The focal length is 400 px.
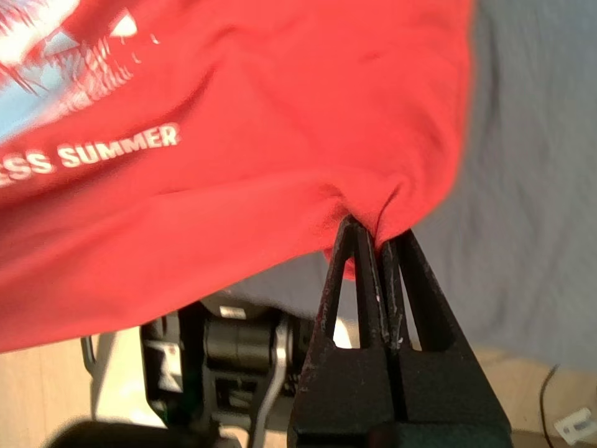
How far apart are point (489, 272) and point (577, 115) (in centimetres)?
9.7

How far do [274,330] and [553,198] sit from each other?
55.2 centimetres

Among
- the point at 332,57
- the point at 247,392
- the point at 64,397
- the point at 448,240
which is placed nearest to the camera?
the point at 332,57

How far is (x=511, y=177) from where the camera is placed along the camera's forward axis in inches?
8.10

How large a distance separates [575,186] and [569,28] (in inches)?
3.11

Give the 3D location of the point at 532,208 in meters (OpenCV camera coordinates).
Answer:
(0.129, -0.008, 0.209)

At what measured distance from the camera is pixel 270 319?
687 millimetres

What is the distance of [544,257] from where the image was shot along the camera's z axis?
0.217m

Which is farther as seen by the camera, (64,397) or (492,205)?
(64,397)

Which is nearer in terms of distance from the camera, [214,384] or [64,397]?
[214,384]

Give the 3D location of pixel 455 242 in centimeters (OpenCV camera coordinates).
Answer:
(9.2, 1.1, 22.6)

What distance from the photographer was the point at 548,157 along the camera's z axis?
7.80 inches

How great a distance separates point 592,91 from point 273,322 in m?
0.585

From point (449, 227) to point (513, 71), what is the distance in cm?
8.7

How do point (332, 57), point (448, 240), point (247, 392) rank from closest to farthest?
point (332, 57), point (448, 240), point (247, 392)

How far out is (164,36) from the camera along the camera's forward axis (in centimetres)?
18.0

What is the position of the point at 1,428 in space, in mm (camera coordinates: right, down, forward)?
(-915, 635, 1334)

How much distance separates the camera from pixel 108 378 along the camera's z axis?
77.8 cm

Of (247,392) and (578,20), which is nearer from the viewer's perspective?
(578,20)

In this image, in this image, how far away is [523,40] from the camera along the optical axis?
0.184 meters

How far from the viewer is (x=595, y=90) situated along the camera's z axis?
18.3 centimetres

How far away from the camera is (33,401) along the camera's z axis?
4.144 feet

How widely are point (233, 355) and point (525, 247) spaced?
1.951 ft
